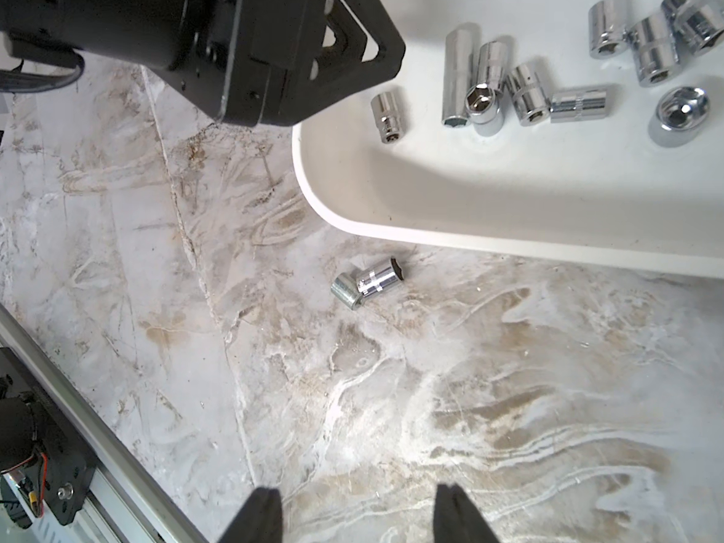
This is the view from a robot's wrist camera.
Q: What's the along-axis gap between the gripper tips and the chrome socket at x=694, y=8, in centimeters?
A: Roughly 15.5 centimeters
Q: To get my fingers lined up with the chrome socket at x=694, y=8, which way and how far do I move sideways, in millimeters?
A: Right 150 millimeters
